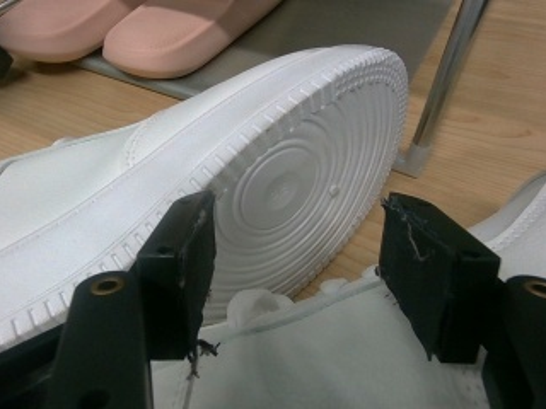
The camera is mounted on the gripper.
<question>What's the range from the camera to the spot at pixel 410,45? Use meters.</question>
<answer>approximately 0.313 m</answer>
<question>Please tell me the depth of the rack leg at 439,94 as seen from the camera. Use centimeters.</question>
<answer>approximately 19.2 cm</answer>
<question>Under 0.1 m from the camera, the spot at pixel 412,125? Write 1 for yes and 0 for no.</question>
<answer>0</answer>
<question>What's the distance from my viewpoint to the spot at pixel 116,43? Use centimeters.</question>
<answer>approximately 29.4 cm</answer>
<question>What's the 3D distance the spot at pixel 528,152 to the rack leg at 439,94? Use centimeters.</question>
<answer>approximately 9.7 cm</answer>
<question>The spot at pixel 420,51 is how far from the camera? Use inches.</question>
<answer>approximately 12.1 in</answer>
